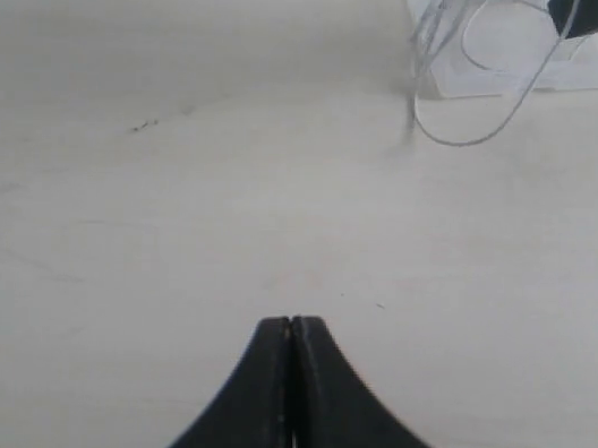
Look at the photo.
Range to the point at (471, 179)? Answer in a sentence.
In camera coordinates, the point at (471, 179) has a depth of 285 millimetres.
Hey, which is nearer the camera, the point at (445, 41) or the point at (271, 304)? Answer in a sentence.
Looking at the point at (445, 41) and the point at (271, 304), what sits nearer the lens is the point at (271, 304).
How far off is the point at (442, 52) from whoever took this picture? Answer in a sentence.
The depth of the point at (442, 52) is 325 millimetres.
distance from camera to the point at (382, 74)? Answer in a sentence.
Relative to the camera, the point at (382, 74) sits at a depth of 315 millimetres.
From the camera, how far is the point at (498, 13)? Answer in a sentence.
From where the picture was taken, the point at (498, 13) is about 344 millimetres away.
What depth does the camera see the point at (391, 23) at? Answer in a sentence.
In camera coordinates, the point at (391, 23) has a depth of 334 millimetres.
